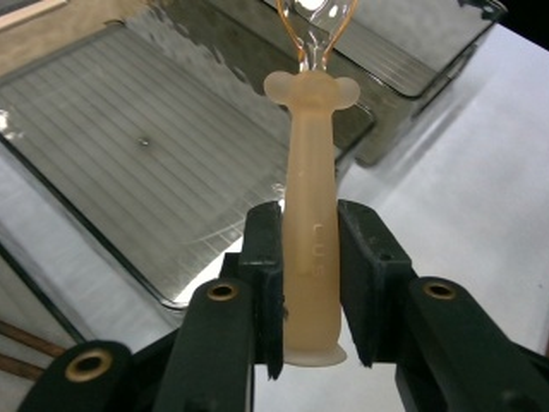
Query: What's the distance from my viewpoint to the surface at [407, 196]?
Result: Approximately 11.1 in.
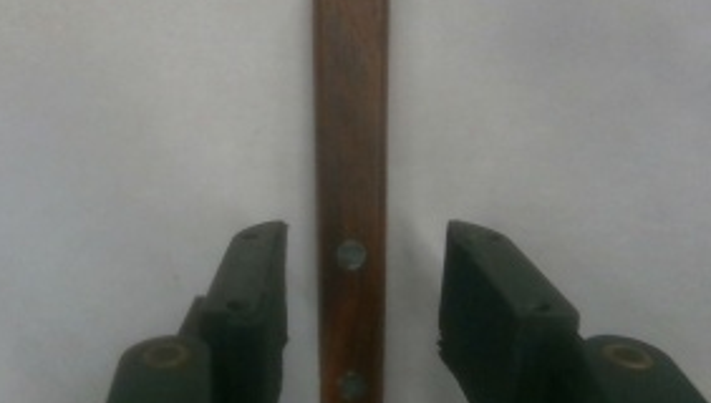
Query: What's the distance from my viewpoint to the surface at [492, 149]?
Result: Approximately 5.0 in.
